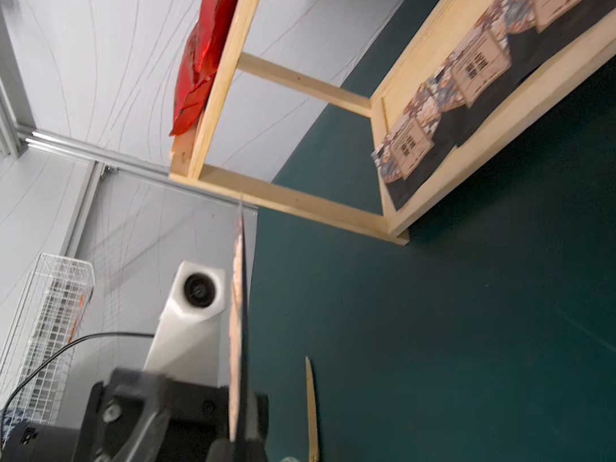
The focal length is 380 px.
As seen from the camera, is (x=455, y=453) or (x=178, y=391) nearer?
(x=178, y=391)

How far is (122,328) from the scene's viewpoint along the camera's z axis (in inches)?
28.29

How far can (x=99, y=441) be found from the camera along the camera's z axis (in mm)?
174

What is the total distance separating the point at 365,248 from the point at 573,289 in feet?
0.69

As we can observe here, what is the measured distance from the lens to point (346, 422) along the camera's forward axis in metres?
0.38

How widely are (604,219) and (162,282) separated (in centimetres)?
73.0

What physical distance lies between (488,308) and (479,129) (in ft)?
0.39

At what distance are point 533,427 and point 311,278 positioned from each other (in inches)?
12.51

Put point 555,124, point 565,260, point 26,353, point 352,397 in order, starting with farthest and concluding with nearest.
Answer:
point 26,353 → point 352,397 → point 555,124 → point 565,260

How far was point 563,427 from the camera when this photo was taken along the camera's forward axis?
0.23 m

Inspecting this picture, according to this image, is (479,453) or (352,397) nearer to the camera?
(479,453)

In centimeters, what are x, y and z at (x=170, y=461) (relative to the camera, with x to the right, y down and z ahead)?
(-6.7, 10.5, 17.2)

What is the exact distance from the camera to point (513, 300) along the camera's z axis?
0.906 ft

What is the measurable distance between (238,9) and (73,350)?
69.2cm

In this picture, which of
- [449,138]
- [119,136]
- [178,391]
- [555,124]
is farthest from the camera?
[119,136]

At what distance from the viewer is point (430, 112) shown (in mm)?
372

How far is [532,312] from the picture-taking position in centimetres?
26.3

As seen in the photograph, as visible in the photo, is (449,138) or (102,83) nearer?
(449,138)

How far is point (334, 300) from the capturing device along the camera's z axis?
1.525 feet

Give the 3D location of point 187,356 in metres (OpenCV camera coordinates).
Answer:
(-0.069, 0.067, 0.206)

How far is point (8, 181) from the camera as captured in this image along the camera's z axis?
700 millimetres

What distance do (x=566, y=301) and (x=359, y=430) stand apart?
0.20 m

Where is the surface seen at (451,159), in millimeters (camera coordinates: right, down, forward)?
(105, -50, 328)
